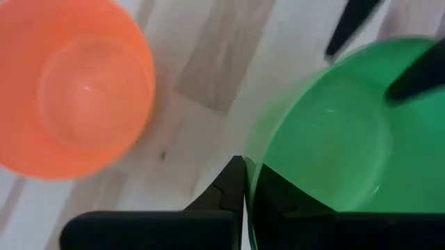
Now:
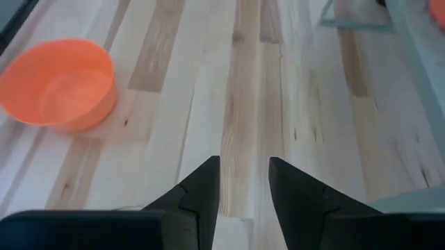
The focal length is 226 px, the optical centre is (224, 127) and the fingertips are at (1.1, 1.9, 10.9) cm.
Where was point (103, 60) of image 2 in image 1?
[133, 33]
